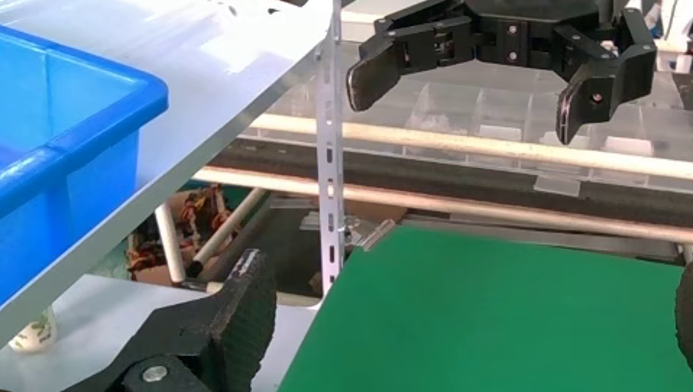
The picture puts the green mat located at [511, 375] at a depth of 60.6 cm.
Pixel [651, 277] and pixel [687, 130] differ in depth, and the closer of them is pixel [651, 277].
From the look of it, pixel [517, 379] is 60.0 cm from the camera.
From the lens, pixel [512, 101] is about 116.5 cm away.
